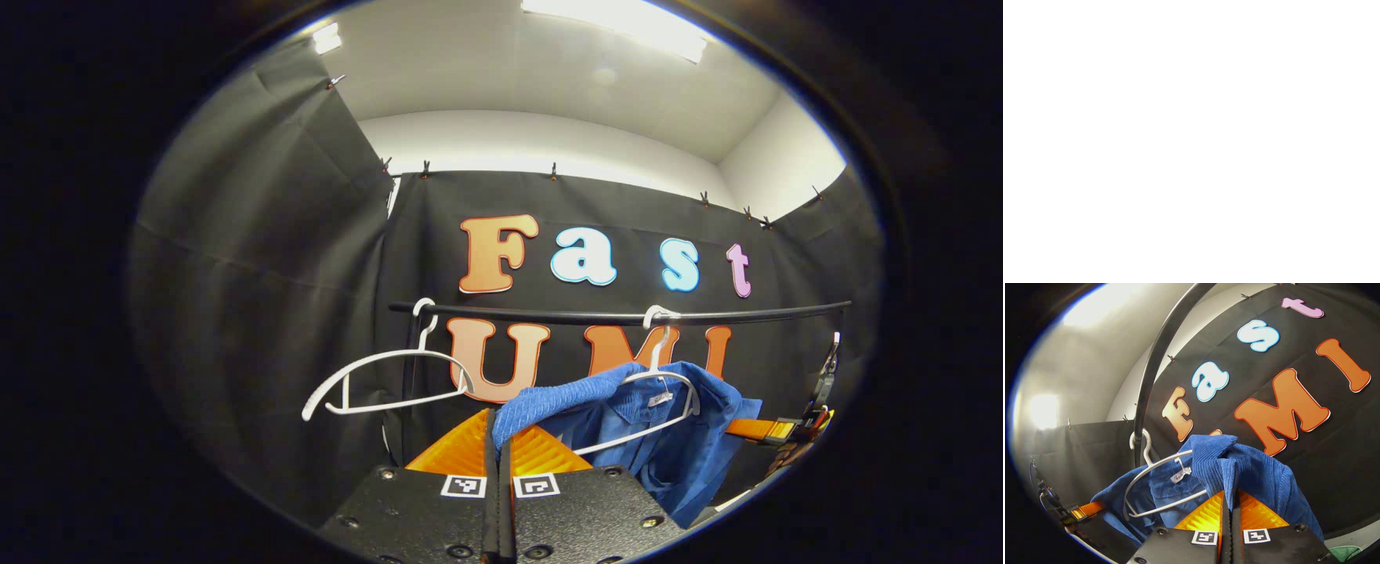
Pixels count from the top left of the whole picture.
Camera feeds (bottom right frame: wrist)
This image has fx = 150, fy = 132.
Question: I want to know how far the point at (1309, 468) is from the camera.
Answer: 46.1 centimeters.

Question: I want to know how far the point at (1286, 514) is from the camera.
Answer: 11.4 centimeters.

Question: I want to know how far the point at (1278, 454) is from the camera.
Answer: 55.7 centimeters.

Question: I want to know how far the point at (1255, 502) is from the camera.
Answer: 9.8 centimeters.

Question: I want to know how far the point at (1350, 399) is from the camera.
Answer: 31.9 centimeters.

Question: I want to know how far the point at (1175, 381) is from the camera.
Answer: 105.6 centimeters.

